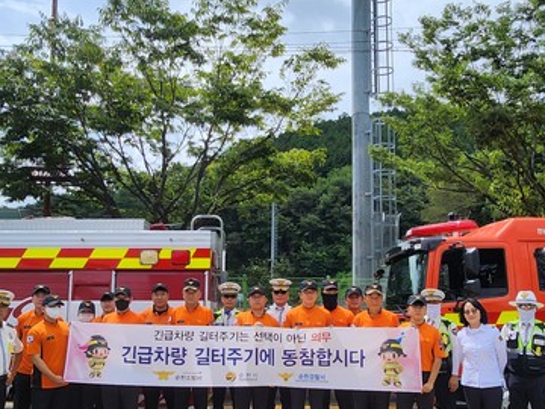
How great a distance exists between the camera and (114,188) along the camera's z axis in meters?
17.8

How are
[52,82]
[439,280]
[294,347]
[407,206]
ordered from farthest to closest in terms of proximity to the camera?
[407,206], [52,82], [439,280], [294,347]

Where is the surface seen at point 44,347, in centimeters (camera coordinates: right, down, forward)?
(-250, 157, 706)

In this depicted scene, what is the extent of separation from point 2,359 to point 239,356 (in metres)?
2.56

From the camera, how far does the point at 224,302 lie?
319 inches

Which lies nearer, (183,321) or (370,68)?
(183,321)

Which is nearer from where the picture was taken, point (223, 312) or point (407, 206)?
point (223, 312)

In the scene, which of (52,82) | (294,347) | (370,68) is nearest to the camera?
(294,347)

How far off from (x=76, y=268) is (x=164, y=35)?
808 centimetres

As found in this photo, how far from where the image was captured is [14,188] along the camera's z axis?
1649 cm

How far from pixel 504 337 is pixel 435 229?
140 inches

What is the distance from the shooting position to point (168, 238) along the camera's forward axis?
900 centimetres

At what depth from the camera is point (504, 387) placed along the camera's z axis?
749cm

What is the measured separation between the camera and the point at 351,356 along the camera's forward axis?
724cm

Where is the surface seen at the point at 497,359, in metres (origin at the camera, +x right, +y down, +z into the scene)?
(2.37, 1.64, 6.88)

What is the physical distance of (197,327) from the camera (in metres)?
7.57

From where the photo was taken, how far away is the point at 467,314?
6945 mm

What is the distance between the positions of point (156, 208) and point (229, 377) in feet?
33.8

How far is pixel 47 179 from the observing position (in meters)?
16.7

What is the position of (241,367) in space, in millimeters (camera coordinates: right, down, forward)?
(-356, 1857, 7379)

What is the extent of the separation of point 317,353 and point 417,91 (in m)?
11.0

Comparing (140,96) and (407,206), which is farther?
(407,206)

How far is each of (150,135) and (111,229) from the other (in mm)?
6666
